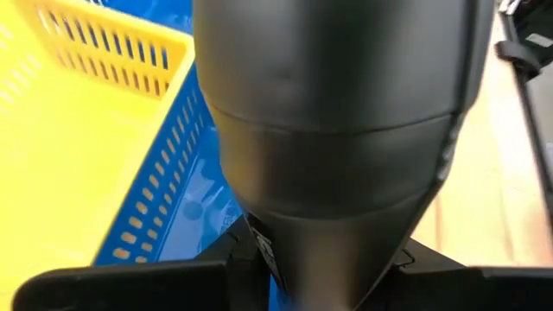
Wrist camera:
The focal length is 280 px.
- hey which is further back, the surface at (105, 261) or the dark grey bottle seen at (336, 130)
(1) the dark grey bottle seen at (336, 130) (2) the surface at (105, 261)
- 2
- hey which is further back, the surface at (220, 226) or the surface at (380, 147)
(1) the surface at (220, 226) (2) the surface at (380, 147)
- 1
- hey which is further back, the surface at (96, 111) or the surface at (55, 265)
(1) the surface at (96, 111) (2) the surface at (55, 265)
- 1
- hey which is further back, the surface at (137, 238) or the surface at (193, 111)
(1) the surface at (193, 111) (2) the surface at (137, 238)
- 1
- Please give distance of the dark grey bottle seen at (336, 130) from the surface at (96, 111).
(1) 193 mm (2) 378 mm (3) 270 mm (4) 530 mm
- 1
